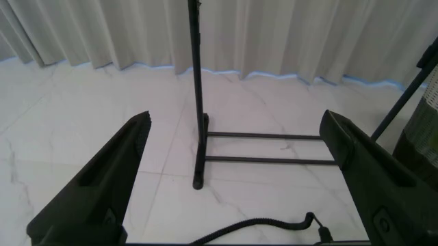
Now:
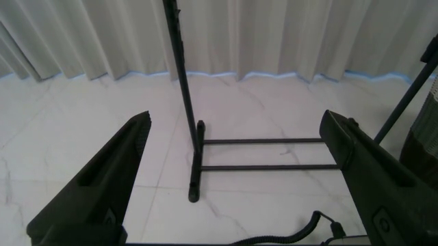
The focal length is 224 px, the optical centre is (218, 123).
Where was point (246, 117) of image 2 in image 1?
[249, 113]
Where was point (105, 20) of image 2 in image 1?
[115, 10]
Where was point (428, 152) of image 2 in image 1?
[418, 151]
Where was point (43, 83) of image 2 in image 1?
[46, 68]
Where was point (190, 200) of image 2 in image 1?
[194, 187]
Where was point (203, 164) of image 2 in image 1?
[207, 154]
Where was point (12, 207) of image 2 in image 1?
[17, 186]
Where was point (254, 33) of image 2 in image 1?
[260, 34]
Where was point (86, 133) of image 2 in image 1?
[91, 120]
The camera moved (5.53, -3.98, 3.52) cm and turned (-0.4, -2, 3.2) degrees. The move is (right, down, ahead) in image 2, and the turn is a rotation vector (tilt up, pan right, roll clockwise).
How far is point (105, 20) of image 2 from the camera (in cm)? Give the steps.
Same point in image 1: (115, 10)
Lens distortion: small
Without the rotation = (115, 10) rotated by (0.4, 2, -3.2) degrees = (118, 15)
Parallax in x = 118 - 105 = 13 px
Pixels from centre = 118 - 218 = -100 px
Depth = (focal length · move right - pixels from centre · move ahead) / parallax = (224 · 5.53 - (-100) · 3.52) / 13 = (1238.72 - (-352)) / 13 = 1590.72 / 13 = 122.4 cm
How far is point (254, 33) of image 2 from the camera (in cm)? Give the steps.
Same point in image 1: (260, 34)
Lens distortion: small
Without the rotation = (260, 34) rotated by (0.4, 2, -3.2) degrees = (263, 29)
Parallax in x = 263 - 254 = 9 px, too small to triangulate
Estimated depth ≈ 122.4 cm
